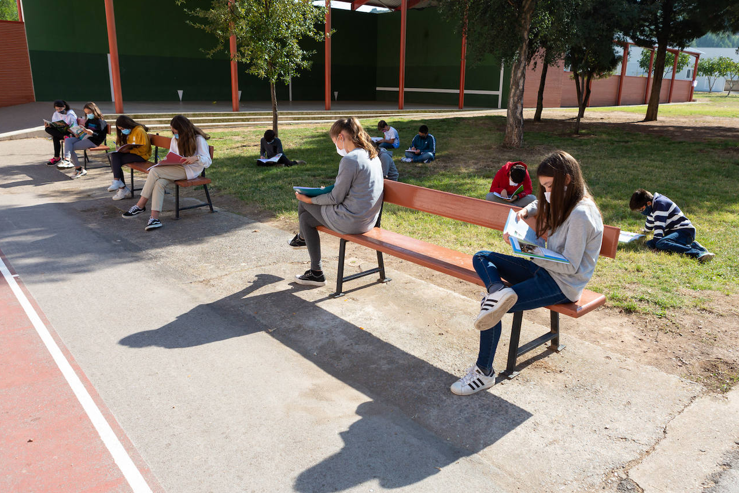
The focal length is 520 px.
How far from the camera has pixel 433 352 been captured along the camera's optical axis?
3967mm

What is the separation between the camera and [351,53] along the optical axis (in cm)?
3128

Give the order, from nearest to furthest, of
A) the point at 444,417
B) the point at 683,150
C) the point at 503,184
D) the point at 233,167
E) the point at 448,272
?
the point at 444,417
the point at 448,272
the point at 503,184
the point at 233,167
the point at 683,150

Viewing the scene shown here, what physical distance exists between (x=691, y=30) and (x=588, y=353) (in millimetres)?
22358

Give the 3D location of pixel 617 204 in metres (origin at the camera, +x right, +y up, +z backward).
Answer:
(4.08, 0.69, -8.50)

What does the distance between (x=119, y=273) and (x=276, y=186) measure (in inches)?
170

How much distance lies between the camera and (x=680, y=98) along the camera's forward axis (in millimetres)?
44573

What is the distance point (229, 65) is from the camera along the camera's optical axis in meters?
26.8

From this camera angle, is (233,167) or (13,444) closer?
(13,444)

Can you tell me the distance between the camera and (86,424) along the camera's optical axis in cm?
308

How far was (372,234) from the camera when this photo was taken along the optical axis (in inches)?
196

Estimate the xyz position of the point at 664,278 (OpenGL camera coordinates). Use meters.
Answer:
(3.07, -0.33, -5.37)

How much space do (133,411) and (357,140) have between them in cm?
283

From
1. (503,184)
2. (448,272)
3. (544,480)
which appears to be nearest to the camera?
(544,480)

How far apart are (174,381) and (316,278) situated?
1.89m

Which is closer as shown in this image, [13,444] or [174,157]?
[13,444]

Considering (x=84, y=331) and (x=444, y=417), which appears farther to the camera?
(x=84, y=331)

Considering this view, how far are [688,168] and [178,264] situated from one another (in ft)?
37.5

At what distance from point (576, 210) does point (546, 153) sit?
11.7 m

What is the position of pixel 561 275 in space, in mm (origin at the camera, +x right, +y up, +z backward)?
(1245, -189, -3352)

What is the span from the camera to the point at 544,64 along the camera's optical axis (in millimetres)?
19034

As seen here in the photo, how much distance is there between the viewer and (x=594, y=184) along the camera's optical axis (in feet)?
33.0

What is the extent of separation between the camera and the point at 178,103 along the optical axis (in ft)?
82.1
